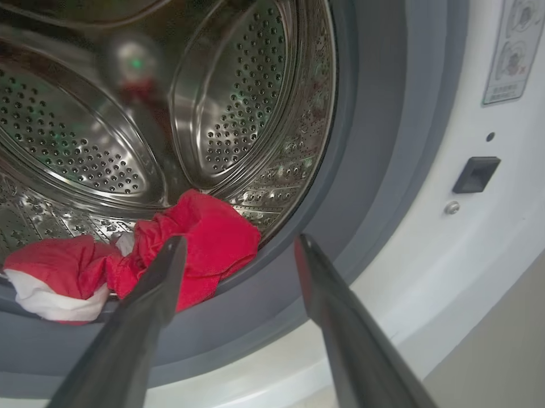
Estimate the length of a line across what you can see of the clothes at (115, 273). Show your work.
True size ≈ 18.2 cm
Edges: (20, 305), (256, 226)
Apparent size = √((256 - 20)² + (305 - 226)²) = 249 px
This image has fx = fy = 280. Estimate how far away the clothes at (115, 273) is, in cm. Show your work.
Depth = focal length × true size / apparent size = 280 × 18.2 / 249 = 20.5 cm
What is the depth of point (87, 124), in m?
0.41
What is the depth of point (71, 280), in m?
0.22
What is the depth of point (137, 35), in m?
0.36
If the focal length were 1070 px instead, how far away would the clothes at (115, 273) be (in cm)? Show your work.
Depth = focal length × true size / apparent size = 1070 × 18.2 / 249 = 78.2 cm
